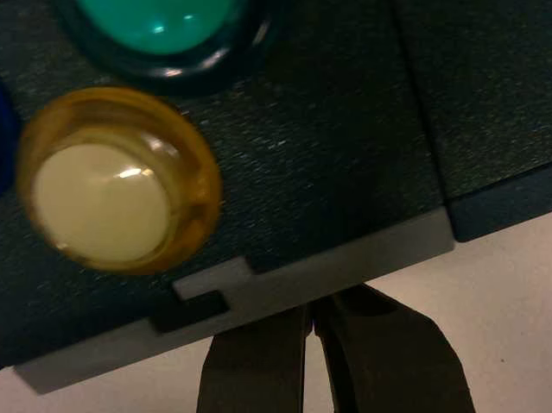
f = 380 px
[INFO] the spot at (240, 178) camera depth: 6.3 centimetres
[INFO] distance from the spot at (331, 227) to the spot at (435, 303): 14.6 centimetres
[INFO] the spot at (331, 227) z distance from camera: 6.7 centimetres
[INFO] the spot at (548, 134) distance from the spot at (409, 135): 2.3 centimetres
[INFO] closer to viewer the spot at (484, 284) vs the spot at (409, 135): The spot at (409, 135)
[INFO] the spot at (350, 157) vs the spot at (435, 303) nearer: The spot at (350, 157)
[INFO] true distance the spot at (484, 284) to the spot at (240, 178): 16.6 centimetres
